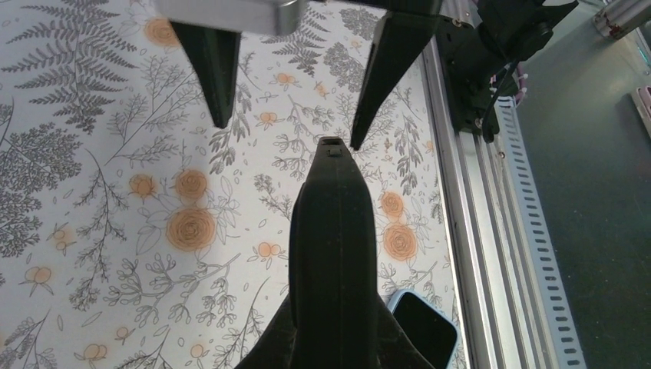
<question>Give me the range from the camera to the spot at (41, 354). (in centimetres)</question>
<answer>22 cm.</answer>
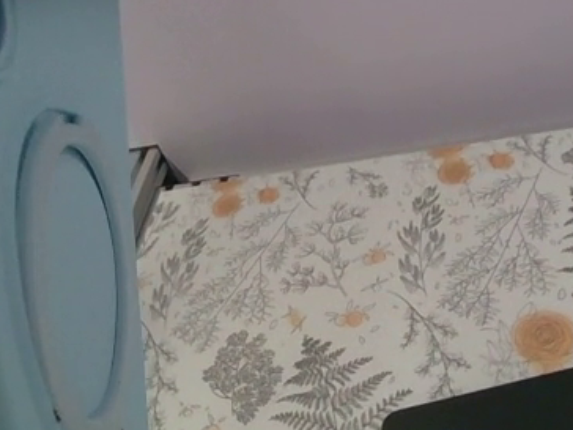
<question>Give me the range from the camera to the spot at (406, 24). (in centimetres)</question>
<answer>57 cm.</answer>
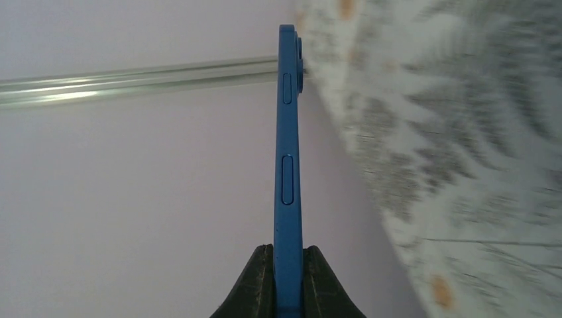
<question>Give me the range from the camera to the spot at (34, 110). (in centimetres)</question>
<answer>40 cm.</answer>
